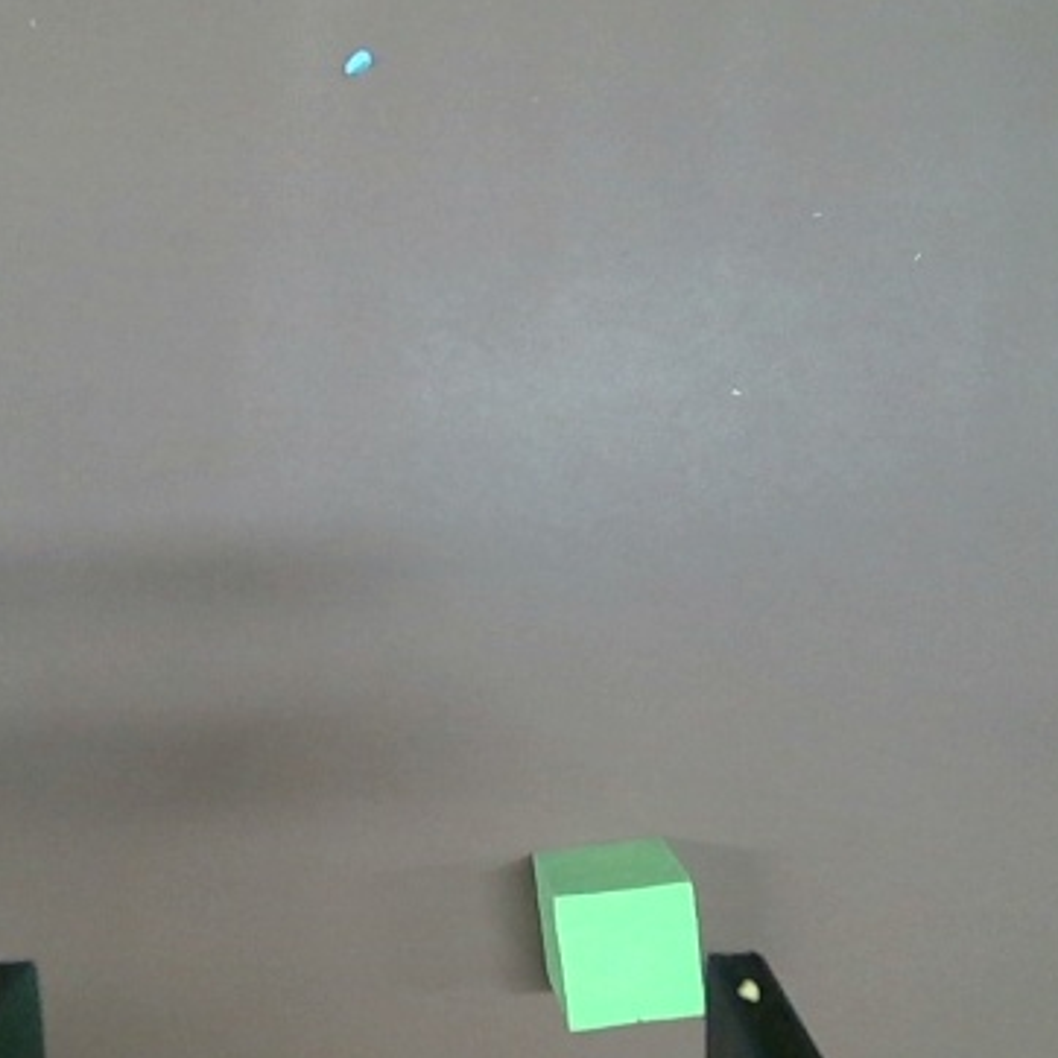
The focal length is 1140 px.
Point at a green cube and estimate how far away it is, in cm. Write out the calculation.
Location: (621, 939)
Edge pixels: (609, 843), (632, 1025)
Apparent size = sqrt((632 - 609)^2 + (1025 - 843)^2) = 183 px
Real size: about 7.9 cm
Depth = focal length * real size / apparent size = 1140 * 7.9 / 183 = 49.2 cm
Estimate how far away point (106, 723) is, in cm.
51.4
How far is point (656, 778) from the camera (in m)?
0.525
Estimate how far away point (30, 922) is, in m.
0.521
